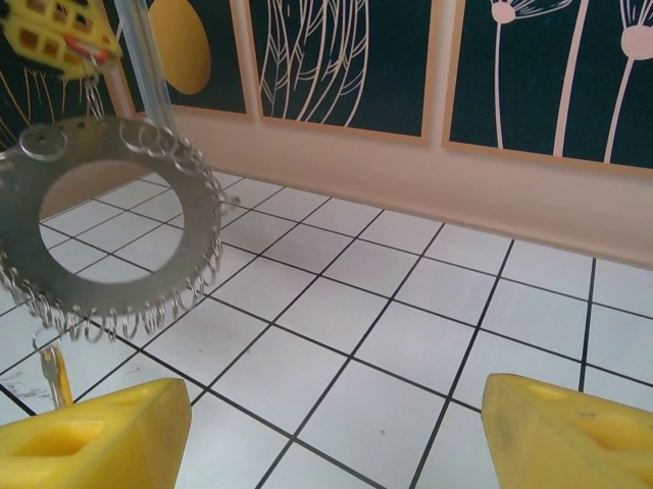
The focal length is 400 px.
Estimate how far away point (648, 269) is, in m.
0.501
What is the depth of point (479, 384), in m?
0.368
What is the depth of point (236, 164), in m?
0.857
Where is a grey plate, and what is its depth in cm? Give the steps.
Position in the image: (94, 140)
Endpoints: (109, 117), (109, 314)
Span in the image = 314 - 117 = 197 px
Real span: about 11.8 cm
Distance = focal length * real span / span in the image = 400 * 11.8 / 197 = 24.0 cm
